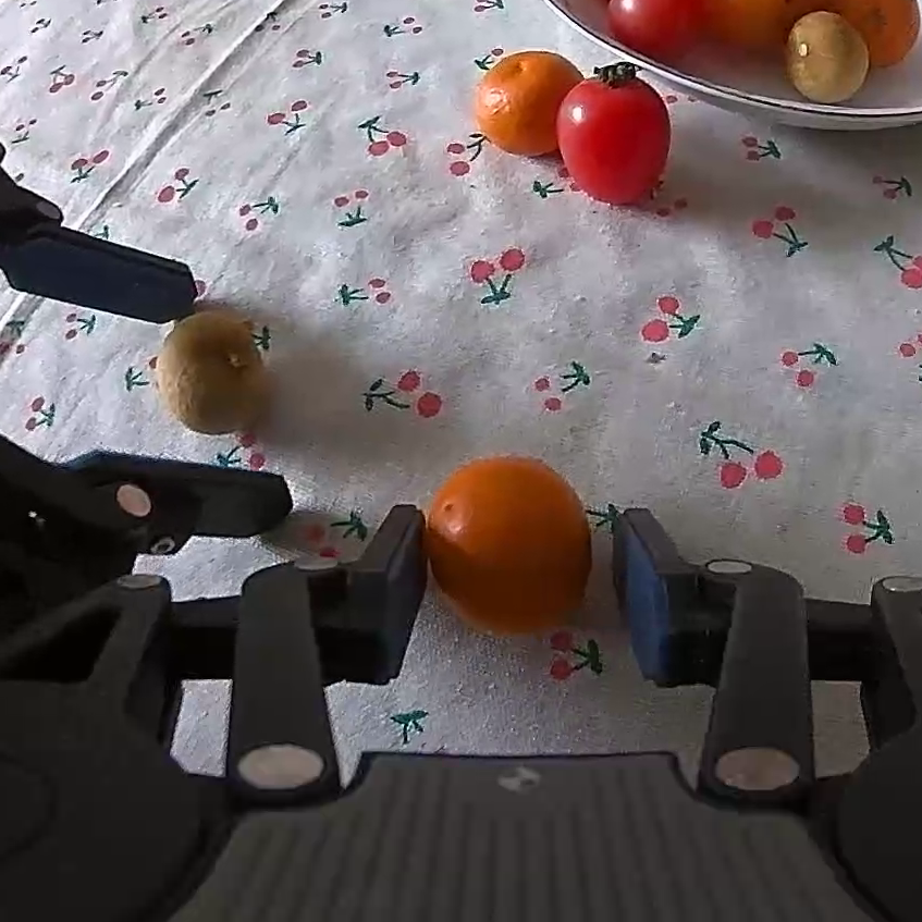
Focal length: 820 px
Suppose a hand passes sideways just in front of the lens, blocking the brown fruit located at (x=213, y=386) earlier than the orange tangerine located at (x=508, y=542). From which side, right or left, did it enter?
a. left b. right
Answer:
a
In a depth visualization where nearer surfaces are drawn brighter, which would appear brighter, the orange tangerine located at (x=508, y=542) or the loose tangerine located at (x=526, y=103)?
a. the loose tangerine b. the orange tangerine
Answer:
b
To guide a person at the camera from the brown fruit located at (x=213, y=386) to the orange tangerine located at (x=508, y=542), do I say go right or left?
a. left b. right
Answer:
b
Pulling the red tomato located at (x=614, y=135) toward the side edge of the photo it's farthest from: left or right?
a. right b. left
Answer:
b
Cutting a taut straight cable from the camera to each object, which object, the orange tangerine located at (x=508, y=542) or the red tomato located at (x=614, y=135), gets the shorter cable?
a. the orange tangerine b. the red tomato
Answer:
a
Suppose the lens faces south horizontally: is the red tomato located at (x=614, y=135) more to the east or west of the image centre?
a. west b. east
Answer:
a
